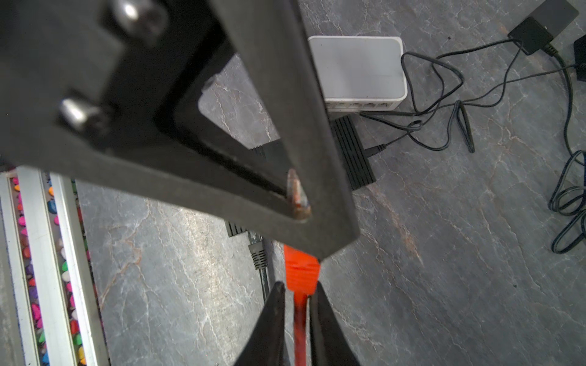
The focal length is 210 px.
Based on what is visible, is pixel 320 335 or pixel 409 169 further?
pixel 409 169

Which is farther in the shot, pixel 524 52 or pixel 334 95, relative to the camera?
pixel 524 52

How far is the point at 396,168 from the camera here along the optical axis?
219 millimetres

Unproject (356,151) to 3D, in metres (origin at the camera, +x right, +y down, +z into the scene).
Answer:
(0.056, -0.022, 0.192)

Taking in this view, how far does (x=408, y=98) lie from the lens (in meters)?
0.232

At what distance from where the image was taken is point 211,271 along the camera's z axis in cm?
19.7

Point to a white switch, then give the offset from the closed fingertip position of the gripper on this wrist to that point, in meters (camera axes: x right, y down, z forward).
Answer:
[358,69], offset (0.065, -0.153, 0.117)

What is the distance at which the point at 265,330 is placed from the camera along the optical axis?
6.6 centimetres

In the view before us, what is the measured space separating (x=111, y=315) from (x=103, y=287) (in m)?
0.025

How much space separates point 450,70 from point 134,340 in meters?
0.417

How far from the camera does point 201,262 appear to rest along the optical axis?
19.8 cm

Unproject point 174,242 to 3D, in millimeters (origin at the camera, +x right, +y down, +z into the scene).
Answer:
(-119, 60, 201)

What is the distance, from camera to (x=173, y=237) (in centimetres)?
20.2

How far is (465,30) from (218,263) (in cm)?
37.6

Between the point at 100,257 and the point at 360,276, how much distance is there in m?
0.251

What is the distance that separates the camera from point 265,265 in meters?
0.188

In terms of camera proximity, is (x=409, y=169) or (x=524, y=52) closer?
(x=409, y=169)

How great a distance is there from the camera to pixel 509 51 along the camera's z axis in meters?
0.246
